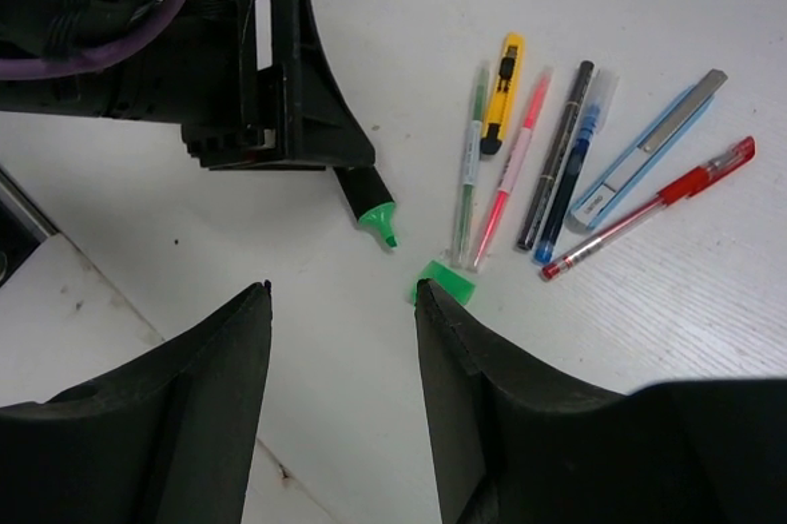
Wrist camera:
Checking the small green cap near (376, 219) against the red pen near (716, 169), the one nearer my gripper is the small green cap.
